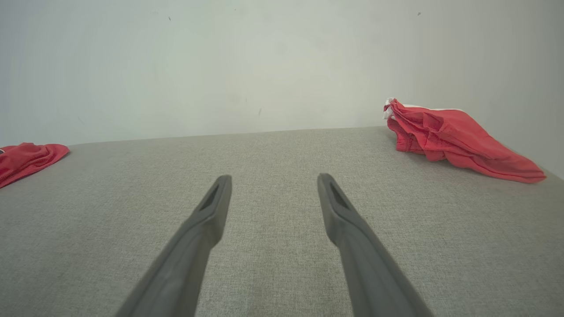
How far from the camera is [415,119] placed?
11.81 inches

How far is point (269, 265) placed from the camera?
0.611 ft

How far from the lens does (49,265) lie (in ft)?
0.669

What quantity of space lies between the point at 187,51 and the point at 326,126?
0.411 meters

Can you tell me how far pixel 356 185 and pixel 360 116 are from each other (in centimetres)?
37.8

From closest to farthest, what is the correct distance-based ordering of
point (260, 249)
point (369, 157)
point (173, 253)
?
point (173, 253) → point (260, 249) → point (369, 157)

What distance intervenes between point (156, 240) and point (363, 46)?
56.4cm

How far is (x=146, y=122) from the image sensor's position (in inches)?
25.00

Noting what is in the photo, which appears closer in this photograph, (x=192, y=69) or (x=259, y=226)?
(x=259, y=226)

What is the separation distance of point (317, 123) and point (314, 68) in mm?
142

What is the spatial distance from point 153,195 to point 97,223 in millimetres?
67

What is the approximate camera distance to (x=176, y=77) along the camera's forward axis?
0.565 metres

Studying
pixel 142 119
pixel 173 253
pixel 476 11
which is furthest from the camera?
pixel 142 119

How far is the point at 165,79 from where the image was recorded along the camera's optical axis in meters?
0.570

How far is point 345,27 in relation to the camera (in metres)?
0.481

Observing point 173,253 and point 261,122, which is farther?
point 261,122

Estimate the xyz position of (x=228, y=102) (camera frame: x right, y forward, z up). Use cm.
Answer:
(-15.2, 59.0, 20.0)

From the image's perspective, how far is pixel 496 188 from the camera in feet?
0.793

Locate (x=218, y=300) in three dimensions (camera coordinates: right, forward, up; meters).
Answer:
(-0.051, 0.165, -0.100)

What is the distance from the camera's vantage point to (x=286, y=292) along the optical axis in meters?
0.167

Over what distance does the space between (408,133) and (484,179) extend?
0.356ft

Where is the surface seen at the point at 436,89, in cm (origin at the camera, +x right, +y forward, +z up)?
(38.6, 52.6, 21.4)

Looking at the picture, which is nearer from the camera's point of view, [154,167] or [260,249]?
[260,249]
